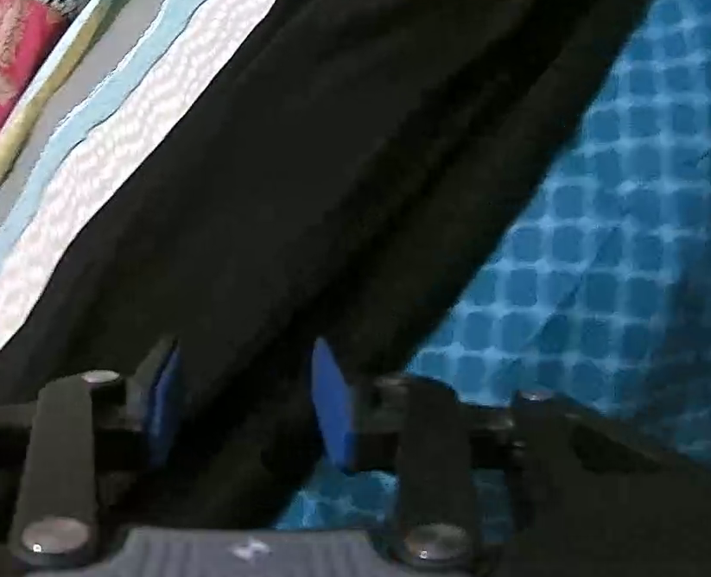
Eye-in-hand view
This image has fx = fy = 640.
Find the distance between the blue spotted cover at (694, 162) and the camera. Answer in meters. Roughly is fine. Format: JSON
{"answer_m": 0.15}
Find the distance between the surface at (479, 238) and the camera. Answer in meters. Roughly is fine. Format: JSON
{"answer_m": 0.18}
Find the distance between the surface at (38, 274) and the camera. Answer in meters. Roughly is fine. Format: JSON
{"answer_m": 0.42}
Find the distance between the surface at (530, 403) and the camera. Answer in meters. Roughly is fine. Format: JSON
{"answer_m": 0.10}
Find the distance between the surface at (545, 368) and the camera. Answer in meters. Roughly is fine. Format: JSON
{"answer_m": 0.16}
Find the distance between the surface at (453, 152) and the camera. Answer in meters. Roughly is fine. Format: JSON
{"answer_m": 0.19}
